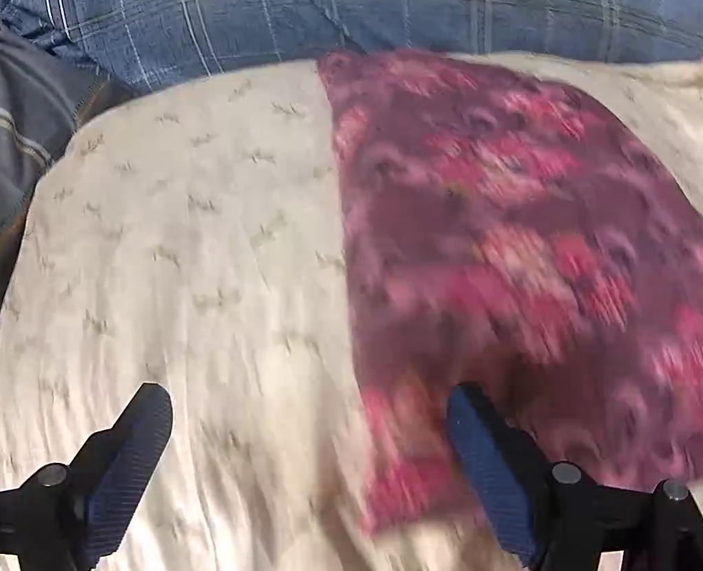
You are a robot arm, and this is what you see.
* **the point at (70, 511) camera distance:** 5.8 centimeters
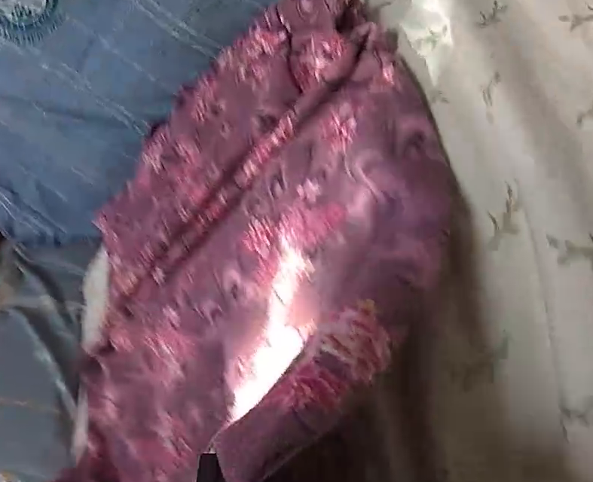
* **the point at (467, 459) camera distance:** 15.1 centimeters
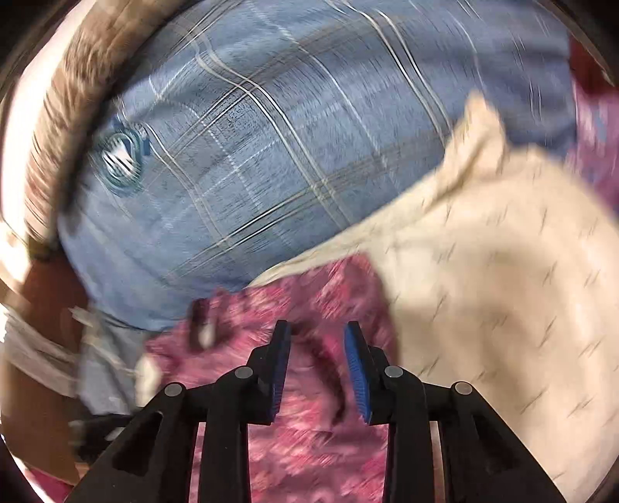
* **the point at (240, 145) camera distance:** 25.7 centimeters
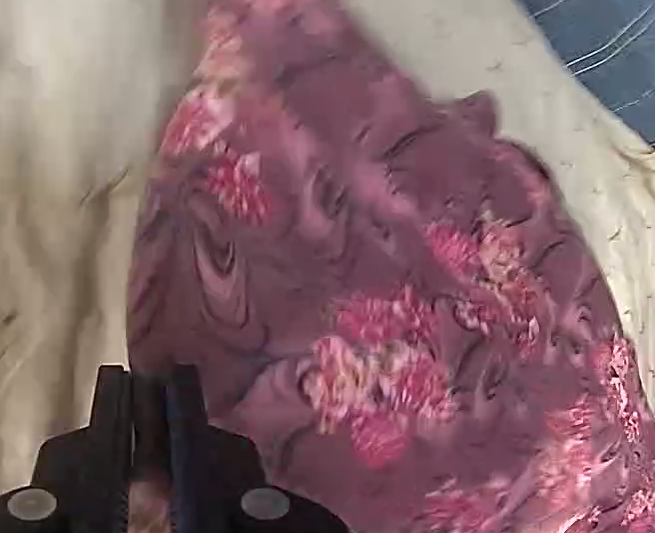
* **the point at (625, 260) camera distance:** 55.3 centimeters
